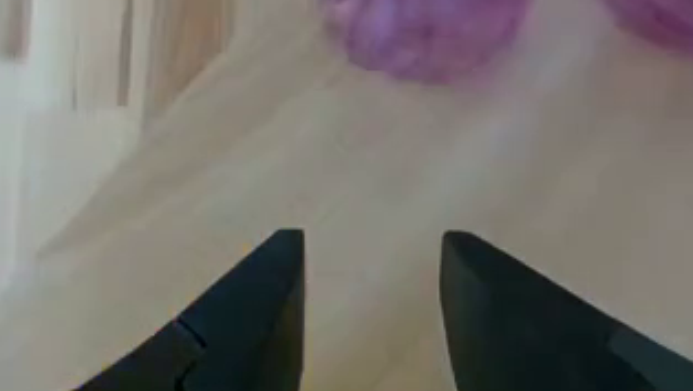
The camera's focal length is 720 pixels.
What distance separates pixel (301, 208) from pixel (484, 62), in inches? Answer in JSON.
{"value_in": 2.8}
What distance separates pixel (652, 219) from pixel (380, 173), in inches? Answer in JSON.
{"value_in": 3.1}
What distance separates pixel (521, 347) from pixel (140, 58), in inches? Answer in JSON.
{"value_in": 9.6}
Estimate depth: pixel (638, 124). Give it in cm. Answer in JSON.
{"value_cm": 21.1}
